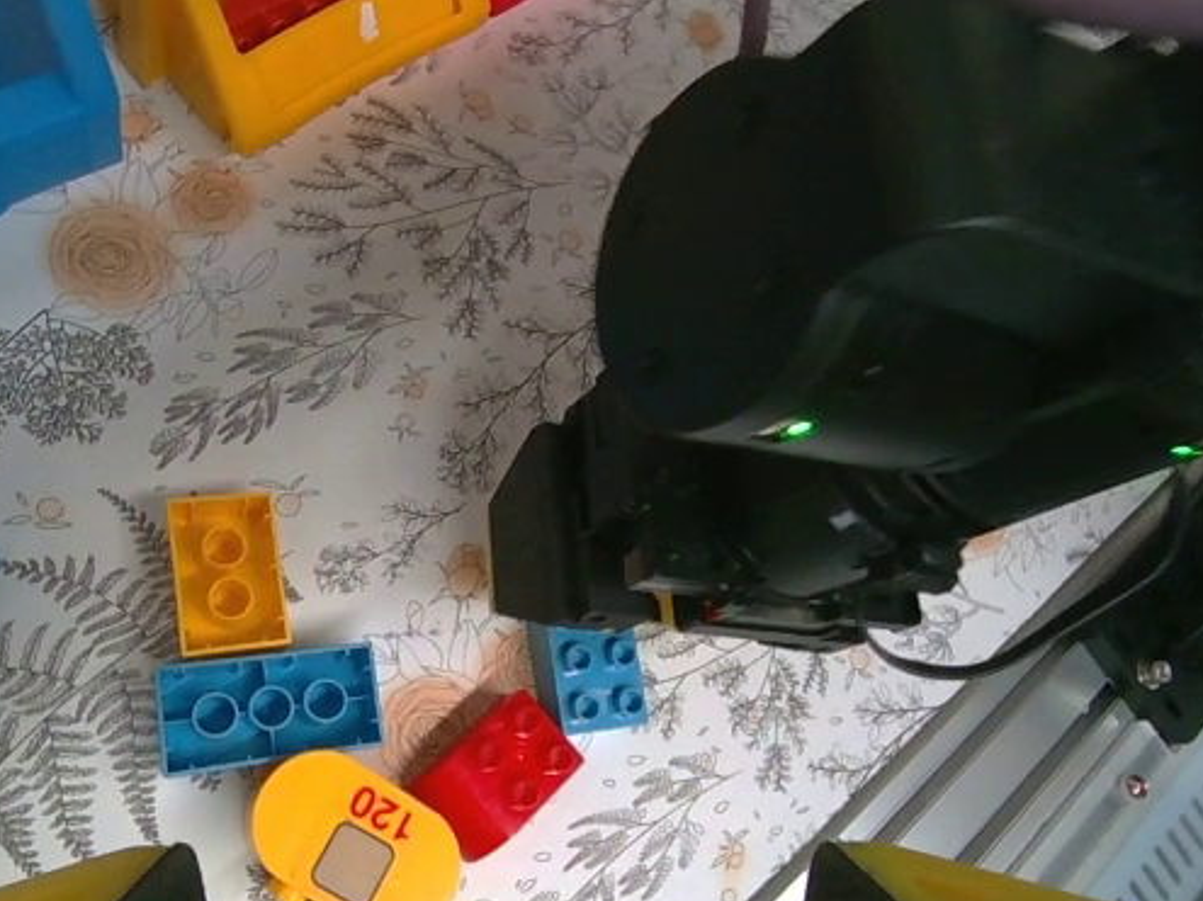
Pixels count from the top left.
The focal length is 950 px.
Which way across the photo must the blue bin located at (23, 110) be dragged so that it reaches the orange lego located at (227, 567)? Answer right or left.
right

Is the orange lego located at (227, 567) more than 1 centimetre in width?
Yes.

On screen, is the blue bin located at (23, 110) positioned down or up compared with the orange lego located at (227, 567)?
up

